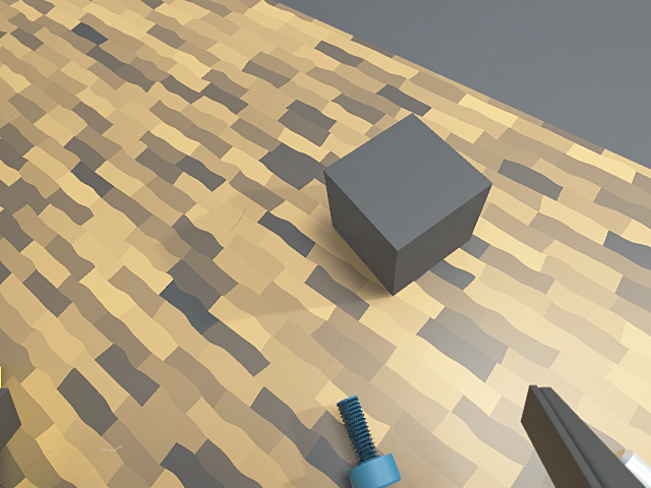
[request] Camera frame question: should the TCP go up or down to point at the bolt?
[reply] down
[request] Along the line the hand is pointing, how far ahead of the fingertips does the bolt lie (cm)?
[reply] 2.6 cm
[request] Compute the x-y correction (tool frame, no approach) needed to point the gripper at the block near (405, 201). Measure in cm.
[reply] 3.8 cm to the right, 2.0 cm up
